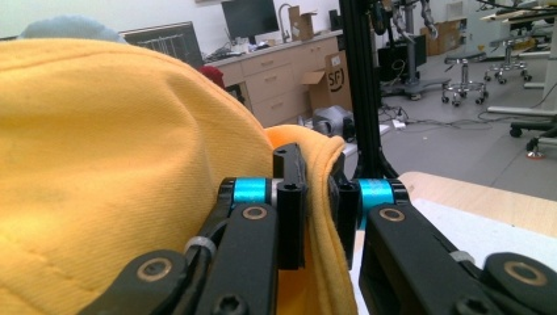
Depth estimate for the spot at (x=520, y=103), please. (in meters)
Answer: The camera sees the spot at (x=520, y=103) at a depth of 2.357 meters.
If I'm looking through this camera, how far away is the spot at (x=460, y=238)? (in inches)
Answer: The distance from the camera to the spot at (x=460, y=238) is 14.3 inches.
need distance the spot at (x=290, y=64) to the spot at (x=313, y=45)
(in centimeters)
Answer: The segment joining the spot at (x=290, y=64) and the spot at (x=313, y=45) has a length of 37.5 centimeters.
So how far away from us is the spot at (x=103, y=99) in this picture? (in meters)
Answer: In this image, the depth of the spot at (x=103, y=99) is roughly 0.084 meters.
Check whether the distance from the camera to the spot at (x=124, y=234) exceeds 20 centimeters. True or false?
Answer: false
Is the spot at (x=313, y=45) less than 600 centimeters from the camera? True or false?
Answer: true
